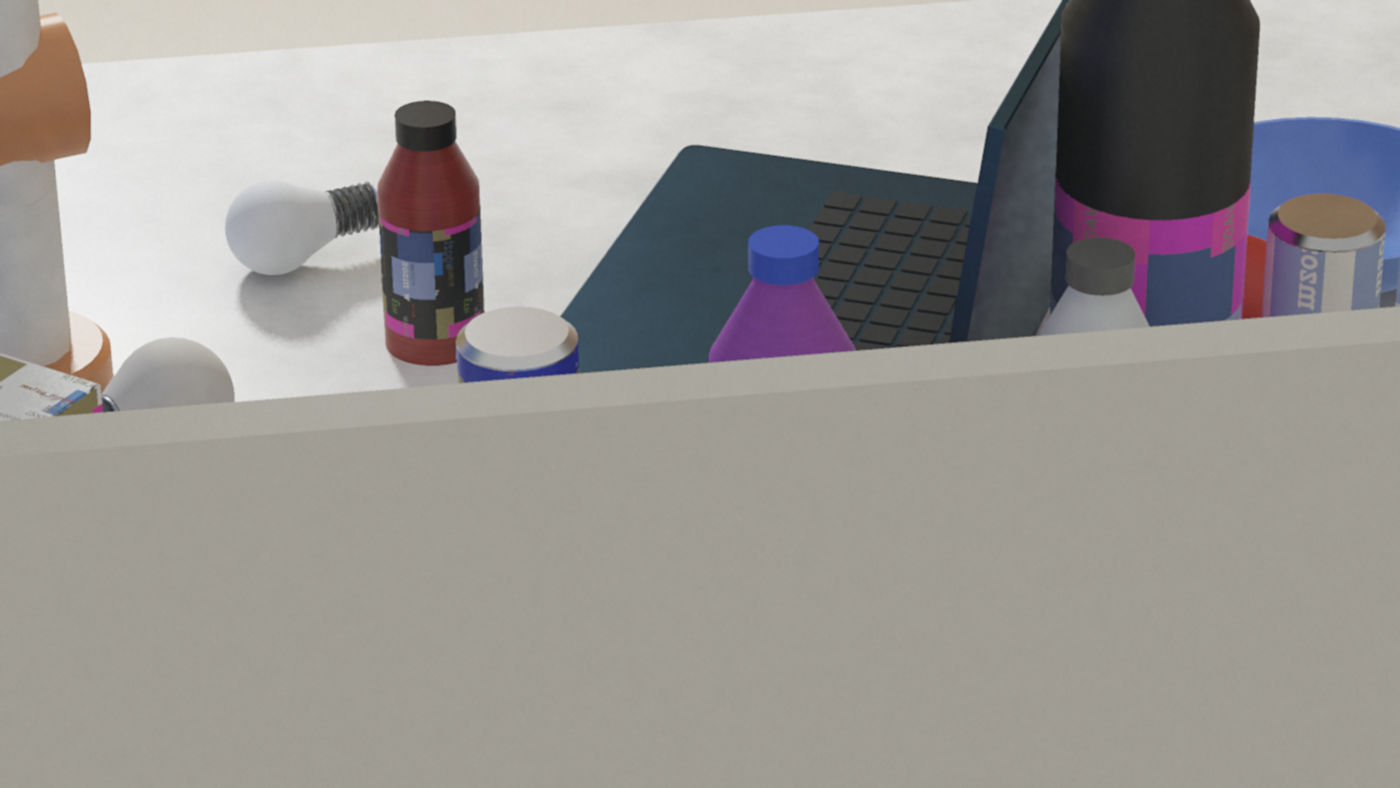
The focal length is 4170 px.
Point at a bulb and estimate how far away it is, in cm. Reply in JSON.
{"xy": [294, 222], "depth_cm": 211.6}
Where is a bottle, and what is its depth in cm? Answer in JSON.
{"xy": [429, 237], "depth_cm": 202.3}
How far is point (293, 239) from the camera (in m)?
2.117
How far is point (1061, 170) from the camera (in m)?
1.877
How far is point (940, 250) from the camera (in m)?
2.132
